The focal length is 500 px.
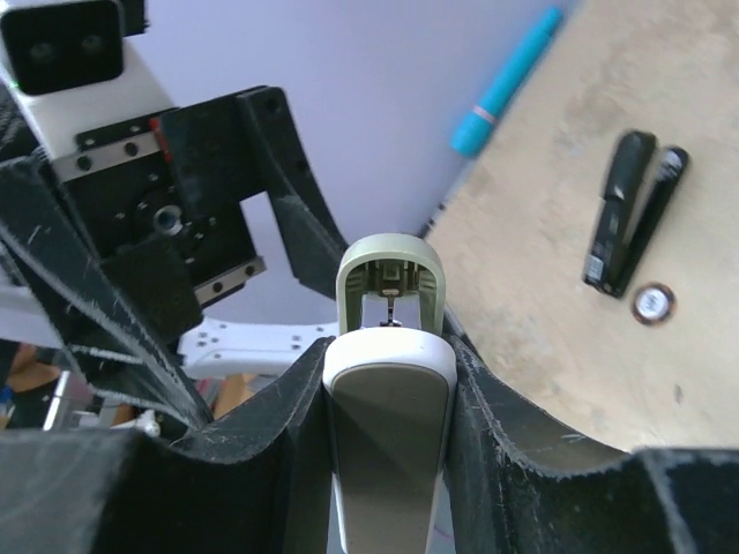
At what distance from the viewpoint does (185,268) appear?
0.243 metres

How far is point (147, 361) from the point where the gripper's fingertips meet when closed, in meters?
0.091

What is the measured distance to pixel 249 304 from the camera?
0.848 m

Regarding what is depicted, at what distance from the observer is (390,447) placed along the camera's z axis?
0.114m

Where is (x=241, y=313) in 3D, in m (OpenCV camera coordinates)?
(-0.213, 0.061, 0.853)

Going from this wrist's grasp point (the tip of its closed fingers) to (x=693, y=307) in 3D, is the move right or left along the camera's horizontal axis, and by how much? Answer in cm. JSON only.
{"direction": "right", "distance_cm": 26.9}

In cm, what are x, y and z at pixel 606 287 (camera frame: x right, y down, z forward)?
(22.3, 1.0, 46.0)

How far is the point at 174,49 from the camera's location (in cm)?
60.9

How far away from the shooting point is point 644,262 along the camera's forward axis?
45.8cm

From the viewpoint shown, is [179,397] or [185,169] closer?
[179,397]

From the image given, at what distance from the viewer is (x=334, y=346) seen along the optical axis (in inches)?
4.17

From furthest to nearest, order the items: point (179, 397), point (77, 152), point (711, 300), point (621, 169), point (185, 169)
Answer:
point (621, 169) > point (711, 300) > point (185, 169) > point (77, 152) > point (179, 397)

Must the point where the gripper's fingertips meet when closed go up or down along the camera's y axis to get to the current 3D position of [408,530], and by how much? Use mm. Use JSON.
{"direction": "down", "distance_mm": 42}

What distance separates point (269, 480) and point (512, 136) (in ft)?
2.243

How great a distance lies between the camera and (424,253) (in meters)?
0.128

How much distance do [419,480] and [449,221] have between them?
645mm

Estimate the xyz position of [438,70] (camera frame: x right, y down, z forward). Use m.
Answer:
(0.097, -0.291, 0.706)

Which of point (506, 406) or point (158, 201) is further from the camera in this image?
point (158, 201)

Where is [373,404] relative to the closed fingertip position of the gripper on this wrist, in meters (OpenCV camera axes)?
(-0.005, -0.001, -0.042)

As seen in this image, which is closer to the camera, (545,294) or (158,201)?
(158,201)

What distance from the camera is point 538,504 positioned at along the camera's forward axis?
0.050 m

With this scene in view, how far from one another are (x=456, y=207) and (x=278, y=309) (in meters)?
0.351

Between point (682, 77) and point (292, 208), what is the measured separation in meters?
0.454

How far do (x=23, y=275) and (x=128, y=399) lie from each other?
0.062 m

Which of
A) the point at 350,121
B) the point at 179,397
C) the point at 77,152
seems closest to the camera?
the point at 179,397

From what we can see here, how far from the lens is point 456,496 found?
0.369ft

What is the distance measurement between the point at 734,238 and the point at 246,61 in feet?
1.860
